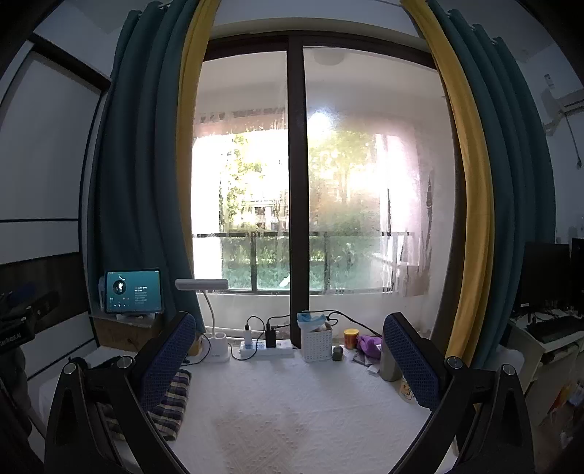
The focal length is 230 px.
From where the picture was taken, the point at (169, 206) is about 26 inches away.
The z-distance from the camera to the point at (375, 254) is 32 inches.
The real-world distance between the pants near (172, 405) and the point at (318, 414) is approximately 14 inches.
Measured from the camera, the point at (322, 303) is 33 inches away.
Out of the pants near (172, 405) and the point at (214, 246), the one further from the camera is the point at (214, 246).
